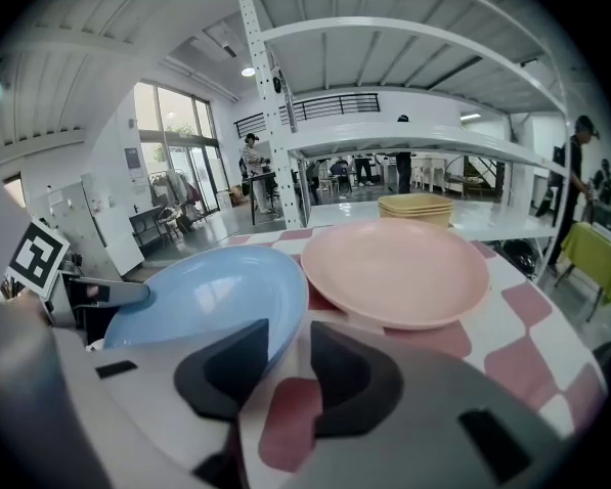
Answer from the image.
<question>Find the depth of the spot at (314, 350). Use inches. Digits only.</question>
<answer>3.4</answer>
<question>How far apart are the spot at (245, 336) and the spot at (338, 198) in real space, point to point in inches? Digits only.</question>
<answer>128.9</answer>
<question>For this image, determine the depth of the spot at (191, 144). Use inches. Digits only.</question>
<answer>135.1</answer>
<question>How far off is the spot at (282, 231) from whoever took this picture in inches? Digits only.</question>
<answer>16.6</answer>
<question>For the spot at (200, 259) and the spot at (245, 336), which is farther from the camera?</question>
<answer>spot at (200, 259)</answer>
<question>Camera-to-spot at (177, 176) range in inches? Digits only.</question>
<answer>104.9</answer>
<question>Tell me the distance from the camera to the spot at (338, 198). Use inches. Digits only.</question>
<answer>122.5</answer>
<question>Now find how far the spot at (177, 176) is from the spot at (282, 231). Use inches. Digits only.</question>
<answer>153.7</answer>
